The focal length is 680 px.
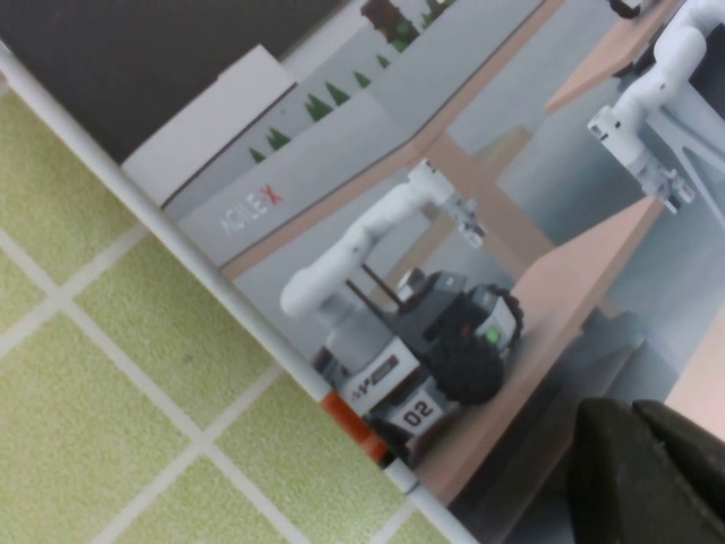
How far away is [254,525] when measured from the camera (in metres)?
0.143

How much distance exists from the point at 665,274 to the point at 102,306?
0.386 ft

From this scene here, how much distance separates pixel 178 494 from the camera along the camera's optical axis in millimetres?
142

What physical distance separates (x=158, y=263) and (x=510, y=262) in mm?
75

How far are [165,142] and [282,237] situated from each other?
0.090 ft

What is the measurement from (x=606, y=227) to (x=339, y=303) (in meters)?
0.058

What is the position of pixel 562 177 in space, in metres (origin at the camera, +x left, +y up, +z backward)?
(-0.042, 0.022, -0.142)

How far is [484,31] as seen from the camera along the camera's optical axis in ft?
0.483

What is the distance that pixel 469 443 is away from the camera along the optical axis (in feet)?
0.418

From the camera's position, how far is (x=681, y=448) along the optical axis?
0.308ft

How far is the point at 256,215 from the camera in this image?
12.8 cm

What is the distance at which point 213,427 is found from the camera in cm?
14.5

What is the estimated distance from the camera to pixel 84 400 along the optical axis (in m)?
0.142

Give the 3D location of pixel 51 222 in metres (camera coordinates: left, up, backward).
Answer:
(0.065, 0.012, -0.147)

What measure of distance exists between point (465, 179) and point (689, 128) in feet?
0.176

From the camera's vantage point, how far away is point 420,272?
0.434 feet

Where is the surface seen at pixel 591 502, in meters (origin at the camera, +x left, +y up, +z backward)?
(-0.034, -0.032, -0.101)

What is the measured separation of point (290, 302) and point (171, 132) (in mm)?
39
